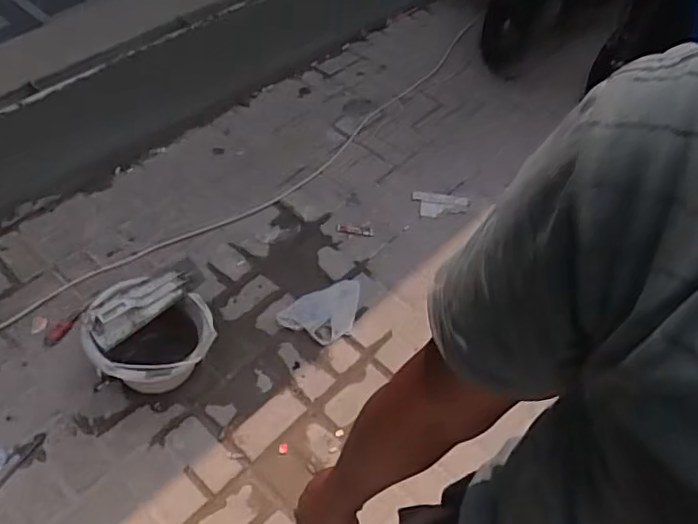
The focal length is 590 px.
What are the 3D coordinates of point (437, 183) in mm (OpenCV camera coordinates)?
(298, -264, 1982)

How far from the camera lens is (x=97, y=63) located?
221.9cm

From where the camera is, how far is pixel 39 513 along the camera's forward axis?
4.400 ft

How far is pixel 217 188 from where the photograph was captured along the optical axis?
1.99 meters

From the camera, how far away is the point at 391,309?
5.575 feet

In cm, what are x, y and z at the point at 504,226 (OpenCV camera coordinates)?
(7.9, -1.8, 29.8)

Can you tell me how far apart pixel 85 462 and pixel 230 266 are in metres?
0.66

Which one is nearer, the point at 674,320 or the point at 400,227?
the point at 674,320

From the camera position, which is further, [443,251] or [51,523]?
[443,251]

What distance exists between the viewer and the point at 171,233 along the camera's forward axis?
193.9 cm

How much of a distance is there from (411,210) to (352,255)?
0.27m

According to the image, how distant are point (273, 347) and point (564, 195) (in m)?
1.42

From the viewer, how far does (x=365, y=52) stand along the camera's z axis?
7.763 feet

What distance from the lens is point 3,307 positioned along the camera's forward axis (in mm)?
1703

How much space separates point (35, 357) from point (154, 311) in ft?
1.29

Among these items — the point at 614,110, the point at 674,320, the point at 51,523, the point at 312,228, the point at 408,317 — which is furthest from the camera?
the point at 312,228

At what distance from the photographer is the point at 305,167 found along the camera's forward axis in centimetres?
198.9

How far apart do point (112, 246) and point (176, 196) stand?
265 mm

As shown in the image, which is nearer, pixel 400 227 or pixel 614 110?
pixel 614 110

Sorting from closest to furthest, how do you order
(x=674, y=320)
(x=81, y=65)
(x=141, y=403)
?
(x=674, y=320) → (x=141, y=403) → (x=81, y=65)

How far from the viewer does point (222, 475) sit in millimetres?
1411

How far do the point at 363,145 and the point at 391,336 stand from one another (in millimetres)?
739

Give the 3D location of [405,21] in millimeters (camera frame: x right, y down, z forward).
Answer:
(244, -1038, 2544)
